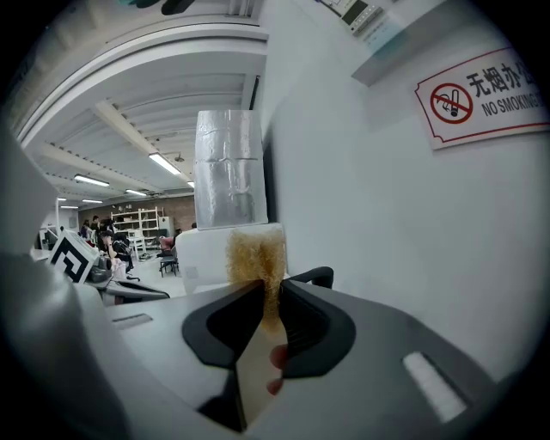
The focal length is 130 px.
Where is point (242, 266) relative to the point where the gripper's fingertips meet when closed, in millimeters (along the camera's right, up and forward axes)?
(-20, 7, 4)

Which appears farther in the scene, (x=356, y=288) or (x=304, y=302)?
(x=356, y=288)

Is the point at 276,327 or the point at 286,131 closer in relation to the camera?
the point at 276,327

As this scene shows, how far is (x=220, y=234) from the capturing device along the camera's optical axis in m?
0.544

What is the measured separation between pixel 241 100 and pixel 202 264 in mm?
1949

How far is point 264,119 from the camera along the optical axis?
0.827m

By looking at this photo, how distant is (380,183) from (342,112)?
194 mm

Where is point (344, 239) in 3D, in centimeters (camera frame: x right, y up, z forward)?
(16.9, -5.6, 28.2)

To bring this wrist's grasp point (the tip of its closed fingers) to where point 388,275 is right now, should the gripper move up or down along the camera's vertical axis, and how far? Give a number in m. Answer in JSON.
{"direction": "down", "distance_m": 0.055}

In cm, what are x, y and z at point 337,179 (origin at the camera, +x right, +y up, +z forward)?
(15.7, 9.0, 29.0)

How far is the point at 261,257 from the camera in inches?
4.14

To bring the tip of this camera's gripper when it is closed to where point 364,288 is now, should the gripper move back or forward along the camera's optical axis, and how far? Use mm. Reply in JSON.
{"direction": "forward", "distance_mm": 115}

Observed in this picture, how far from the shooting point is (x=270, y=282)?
0.332 ft

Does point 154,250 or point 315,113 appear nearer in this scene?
point 315,113

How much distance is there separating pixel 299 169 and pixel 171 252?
3.667 m

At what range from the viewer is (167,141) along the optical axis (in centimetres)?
184.3

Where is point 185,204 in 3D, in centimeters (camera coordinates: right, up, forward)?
(-314.3, 38.9, 409.7)

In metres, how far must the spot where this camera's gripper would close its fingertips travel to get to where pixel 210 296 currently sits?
0.049

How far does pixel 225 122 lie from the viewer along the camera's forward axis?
59.9cm

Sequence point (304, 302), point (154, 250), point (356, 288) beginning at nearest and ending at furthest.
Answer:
point (304, 302) → point (356, 288) → point (154, 250)

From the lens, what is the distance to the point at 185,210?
13.416 ft

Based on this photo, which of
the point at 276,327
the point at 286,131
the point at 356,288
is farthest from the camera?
the point at 286,131

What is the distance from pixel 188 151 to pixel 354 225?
3283 millimetres

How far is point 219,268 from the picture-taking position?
1.731 ft

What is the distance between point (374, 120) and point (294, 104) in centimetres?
38.4

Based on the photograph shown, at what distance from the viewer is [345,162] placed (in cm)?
25.8

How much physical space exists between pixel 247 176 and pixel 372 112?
558 millimetres
